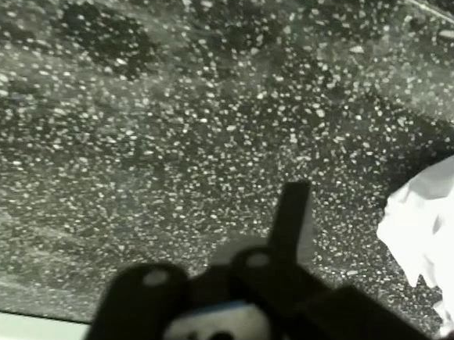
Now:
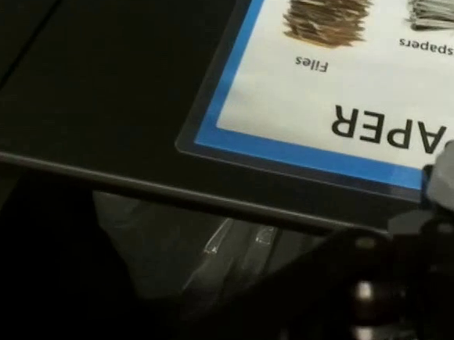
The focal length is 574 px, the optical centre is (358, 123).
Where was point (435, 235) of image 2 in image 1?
on the gripper
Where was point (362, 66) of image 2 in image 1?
out of view
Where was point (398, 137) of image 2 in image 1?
out of view
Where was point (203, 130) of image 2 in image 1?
out of view
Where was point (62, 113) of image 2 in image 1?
out of view
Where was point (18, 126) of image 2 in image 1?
out of view
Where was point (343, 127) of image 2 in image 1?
out of view
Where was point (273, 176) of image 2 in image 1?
out of view
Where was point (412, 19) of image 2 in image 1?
out of view
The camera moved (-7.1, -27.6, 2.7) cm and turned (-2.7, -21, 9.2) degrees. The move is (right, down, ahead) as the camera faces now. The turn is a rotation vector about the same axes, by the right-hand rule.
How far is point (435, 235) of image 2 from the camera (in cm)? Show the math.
Same point in image 1: it moves with the camera, so can't triangulate
Depth by eye ≈ 12.8 cm
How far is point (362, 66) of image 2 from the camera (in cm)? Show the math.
Same point in image 1: out of view, so can't triangulate
Depth by eye ≈ 30.2 cm
